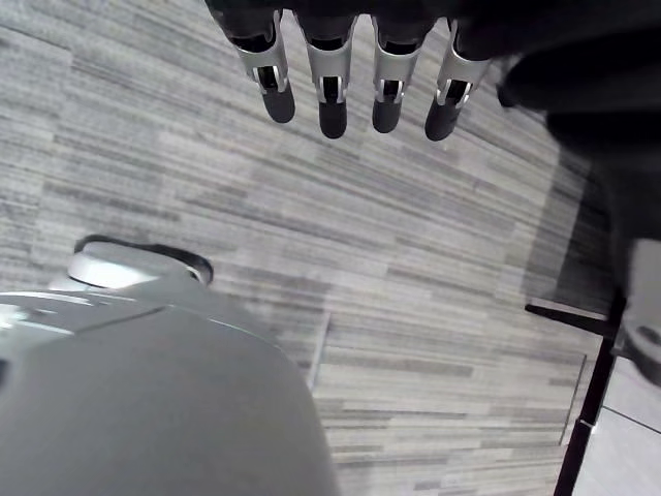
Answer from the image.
Question: Which has the lower depth value, point column 243, row 435 or point column 32, row 471?
Answer: Point column 32, row 471

Question: Figure out the depth difference between point column 568, row 435 and the closer point column 200, row 179
Answer: 532 millimetres

Question: Find the depth of point column 567, row 226.
Answer: 985 millimetres

Question: Please report the distance between the lens and point column 587, row 302.
Answer: 1053 millimetres

